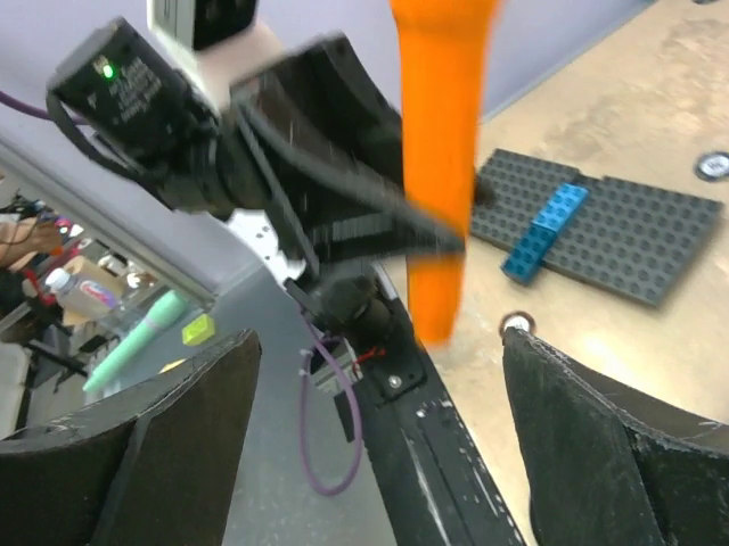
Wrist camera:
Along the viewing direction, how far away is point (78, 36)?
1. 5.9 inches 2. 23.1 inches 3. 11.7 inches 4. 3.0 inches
2
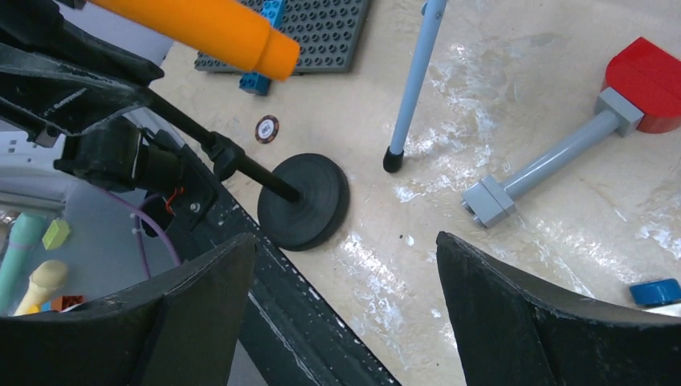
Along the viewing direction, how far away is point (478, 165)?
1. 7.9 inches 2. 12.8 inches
2
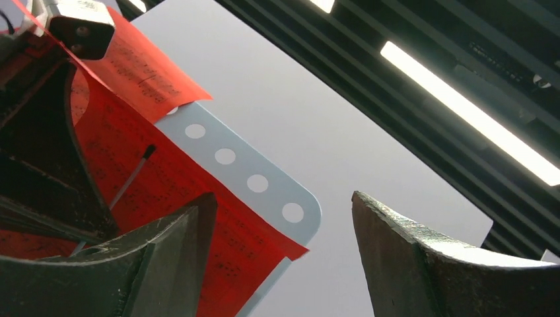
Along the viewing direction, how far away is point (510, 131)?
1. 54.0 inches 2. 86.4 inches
1
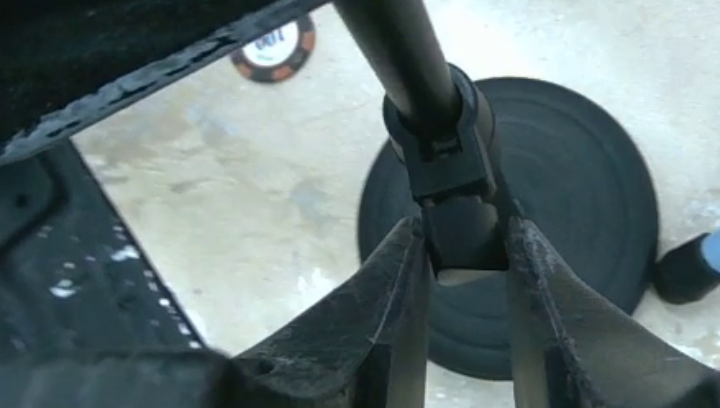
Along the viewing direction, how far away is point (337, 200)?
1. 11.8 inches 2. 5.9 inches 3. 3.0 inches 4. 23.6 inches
1
